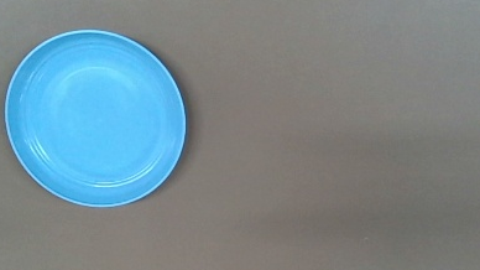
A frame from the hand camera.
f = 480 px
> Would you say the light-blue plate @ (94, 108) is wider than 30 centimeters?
No.
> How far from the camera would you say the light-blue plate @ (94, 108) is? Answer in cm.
54.5 centimeters.
